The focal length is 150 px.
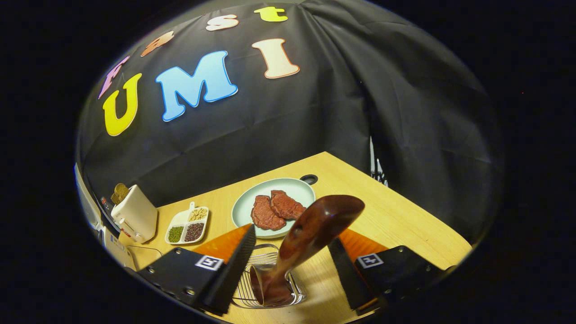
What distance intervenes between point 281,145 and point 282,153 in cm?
4.1

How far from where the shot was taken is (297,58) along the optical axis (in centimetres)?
50.3

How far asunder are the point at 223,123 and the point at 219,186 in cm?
30.0

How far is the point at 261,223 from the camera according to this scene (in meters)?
0.270

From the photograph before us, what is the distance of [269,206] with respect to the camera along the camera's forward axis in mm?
316

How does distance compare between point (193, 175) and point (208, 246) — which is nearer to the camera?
point (208, 246)

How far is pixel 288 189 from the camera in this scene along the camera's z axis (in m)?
0.370

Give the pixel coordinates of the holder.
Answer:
(263, 259)

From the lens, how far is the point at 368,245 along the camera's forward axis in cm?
8.6

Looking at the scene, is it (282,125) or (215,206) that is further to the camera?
(282,125)

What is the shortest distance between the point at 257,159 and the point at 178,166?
1.178 ft

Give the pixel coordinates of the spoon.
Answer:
[310,234]

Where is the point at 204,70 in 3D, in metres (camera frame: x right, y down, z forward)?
(-0.359, -0.460, 0.406)

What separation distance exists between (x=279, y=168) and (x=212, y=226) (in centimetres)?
31.2

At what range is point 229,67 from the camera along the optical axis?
0.444m

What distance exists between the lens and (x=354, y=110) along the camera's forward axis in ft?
1.935

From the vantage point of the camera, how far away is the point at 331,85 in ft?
1.845

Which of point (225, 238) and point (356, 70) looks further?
point (356, 70)

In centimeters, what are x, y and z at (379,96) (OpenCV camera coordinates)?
(40.5, -34.5, 48.2)
